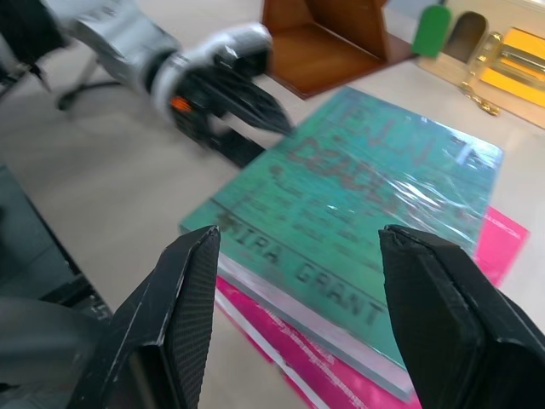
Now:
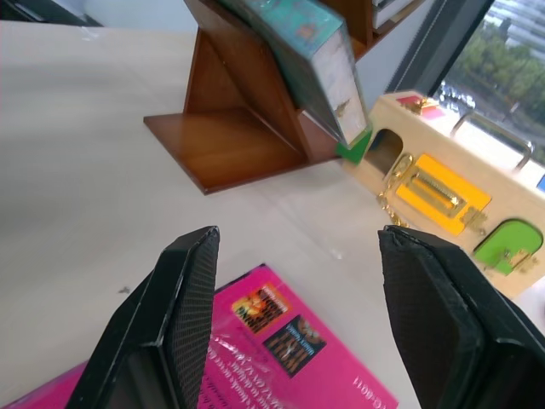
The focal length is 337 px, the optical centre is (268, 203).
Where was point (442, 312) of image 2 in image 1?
on the gripper
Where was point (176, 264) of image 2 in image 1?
on the gripper
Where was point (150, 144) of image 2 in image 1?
hidden
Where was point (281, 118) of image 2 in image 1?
[360, 19]
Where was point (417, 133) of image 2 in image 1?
[504, 8]
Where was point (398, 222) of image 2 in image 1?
[487, 106]
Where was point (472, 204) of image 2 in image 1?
out of view
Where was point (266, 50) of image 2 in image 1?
out of view
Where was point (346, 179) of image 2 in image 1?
[425, 76]
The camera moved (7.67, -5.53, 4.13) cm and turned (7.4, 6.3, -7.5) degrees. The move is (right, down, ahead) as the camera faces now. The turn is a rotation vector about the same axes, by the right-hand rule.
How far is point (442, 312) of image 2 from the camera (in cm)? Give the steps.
Match in image 1: it moves with the camera, so can't triangulate
Depth by eye ≈ 6.3 cm
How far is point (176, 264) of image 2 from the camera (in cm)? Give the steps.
Match in image 1: it moves with the camera, so can't triangulate
Depth by eye ≈ 7.4 cm
